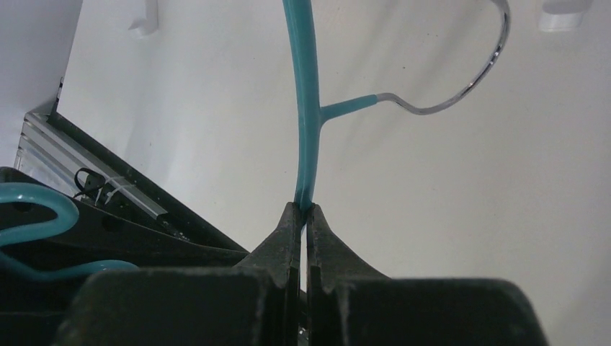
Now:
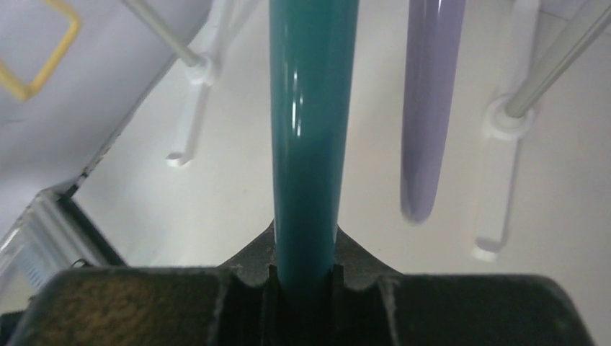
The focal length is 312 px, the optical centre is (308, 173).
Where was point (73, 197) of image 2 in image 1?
[58, 111]
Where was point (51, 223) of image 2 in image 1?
[47, 143]
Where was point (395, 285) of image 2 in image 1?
on the gripper
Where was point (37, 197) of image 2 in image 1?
[27, 122]
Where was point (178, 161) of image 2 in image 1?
[141, 30]
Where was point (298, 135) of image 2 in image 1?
moved
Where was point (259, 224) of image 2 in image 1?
[251, 79]
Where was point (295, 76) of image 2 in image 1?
moved
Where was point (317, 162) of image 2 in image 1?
moved
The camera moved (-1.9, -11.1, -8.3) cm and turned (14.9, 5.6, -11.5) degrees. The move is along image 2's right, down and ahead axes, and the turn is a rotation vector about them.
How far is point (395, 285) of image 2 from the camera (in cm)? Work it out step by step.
In image 1: it moves with the camera, so can't triangulate
Depth by eye ≈ 3.4 cm
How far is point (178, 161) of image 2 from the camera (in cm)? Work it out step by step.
In image 1: (141, 30)
Lens distortion: small
Without the rotation = (141, 30) rotated by (-14.9, -5.6, 11.5) degrees = (141, 83)
Parallax in y = 83 - 161 = -78 px
Pixels from centre = 83 - 173 = -90 px
Depth = (focal length * move down - pixels from centre * move ahead) / parallax = (312 * (-11.1) - (-90) * (-8.3)) / (-78) = (-3463.2 - 747) / (-78) = -4210.2 / (-78) = 54.0 cm
